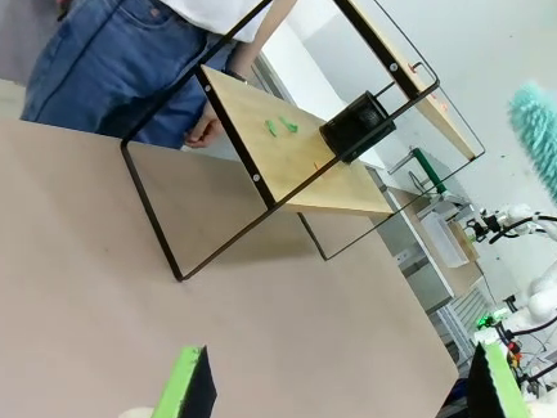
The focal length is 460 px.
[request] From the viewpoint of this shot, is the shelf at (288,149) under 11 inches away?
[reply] Nope.
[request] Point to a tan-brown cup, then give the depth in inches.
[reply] I can't answer that: there isn't a tan-brown cup in the photo.
